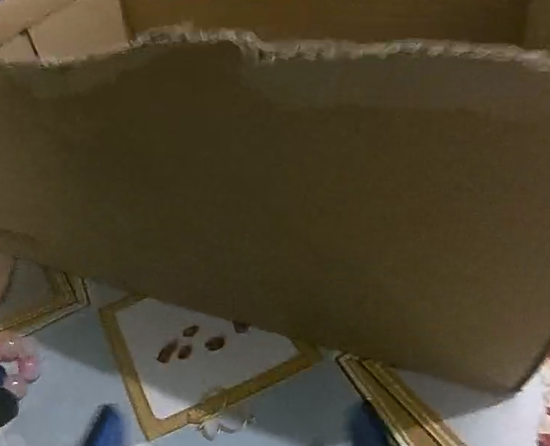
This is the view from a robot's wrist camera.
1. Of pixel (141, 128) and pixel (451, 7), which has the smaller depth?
Pixel (141, 128).
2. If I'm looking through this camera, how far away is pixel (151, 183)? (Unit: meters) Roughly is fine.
0.13m.
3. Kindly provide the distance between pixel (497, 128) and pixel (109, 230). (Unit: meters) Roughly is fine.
0.13m.
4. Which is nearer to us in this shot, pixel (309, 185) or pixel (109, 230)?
Pixel (309, 185).
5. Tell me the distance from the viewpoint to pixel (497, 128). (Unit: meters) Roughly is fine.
0.08m.
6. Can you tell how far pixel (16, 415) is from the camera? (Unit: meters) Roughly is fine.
0.14m.
